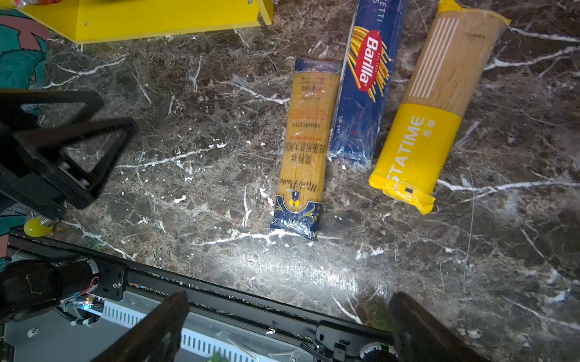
Could you check if the spot at pixel (x=442, y=52) is closer to the camera than 67 cm?
Answer: yep
Pick the farther one: the spot at pixel (x=413, y=30) or the spot at pixel (x=59, y=229).
Answer: spot at pixel (x=59, y=229)
Depth to the spot at pixel (x=284, y=96), please. Use centimetres. Digits only.
Answer: 36.3
